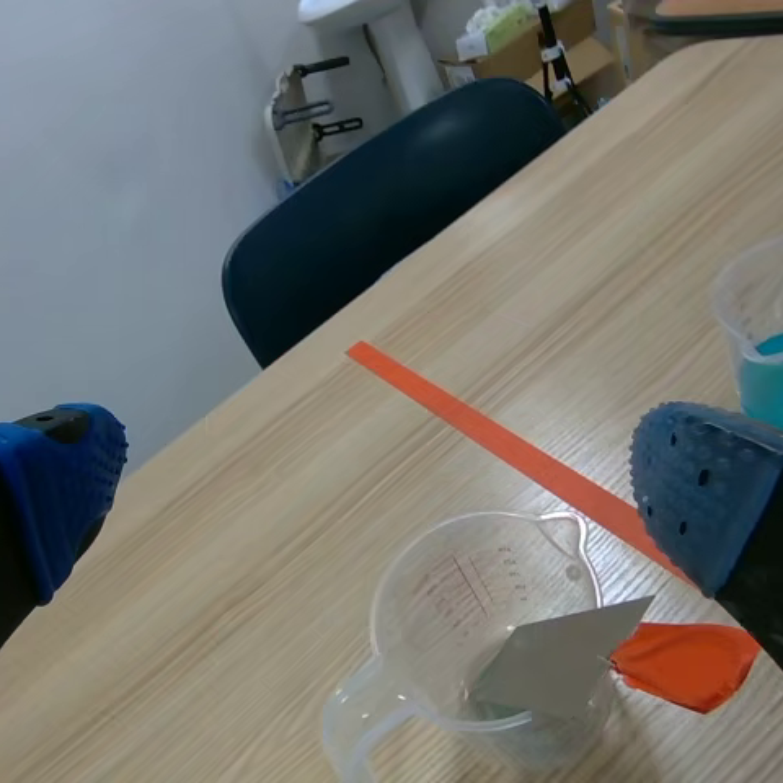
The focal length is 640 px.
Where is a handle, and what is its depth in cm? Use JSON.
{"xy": [367, 705], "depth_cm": 25.8}
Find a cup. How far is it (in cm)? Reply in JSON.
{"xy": [491, 571], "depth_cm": 30.4}
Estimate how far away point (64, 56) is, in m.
1.586
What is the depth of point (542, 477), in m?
0.392
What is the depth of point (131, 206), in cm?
177.2
